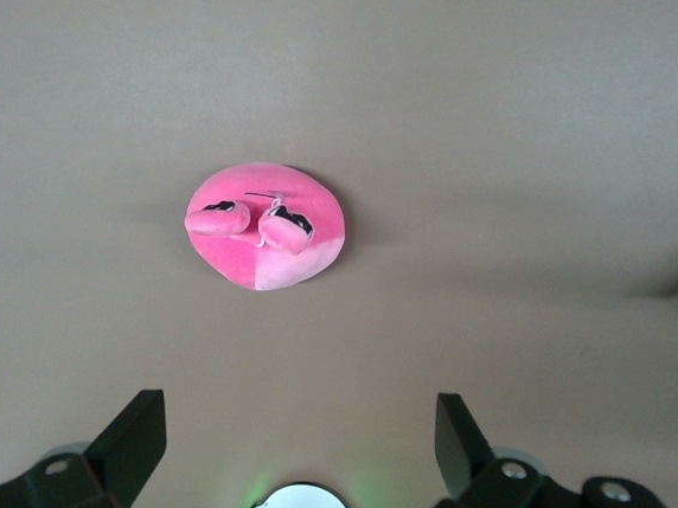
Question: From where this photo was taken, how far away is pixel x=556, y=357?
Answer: 62 centimeters

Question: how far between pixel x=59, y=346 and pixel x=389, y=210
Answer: 53 centimeters

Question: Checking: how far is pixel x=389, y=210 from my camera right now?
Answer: 59 centimeters

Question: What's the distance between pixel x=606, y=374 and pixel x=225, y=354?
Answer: 53 centimeters

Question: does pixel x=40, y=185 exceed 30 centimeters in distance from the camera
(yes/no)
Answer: Yes

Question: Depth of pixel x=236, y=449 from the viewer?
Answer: 70 centimeters

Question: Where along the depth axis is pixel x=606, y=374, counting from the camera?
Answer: 62 centimeters

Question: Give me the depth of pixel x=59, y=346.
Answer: 68 centimeters

